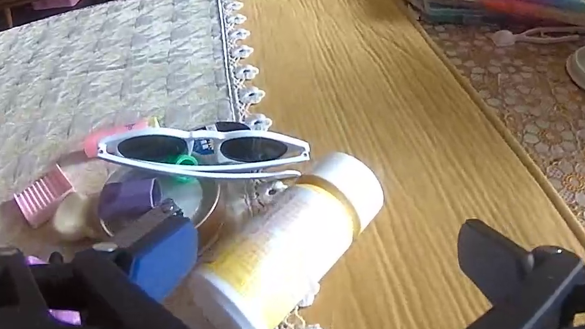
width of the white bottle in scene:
4.2 centimetres.
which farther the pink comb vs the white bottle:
The pink comb.
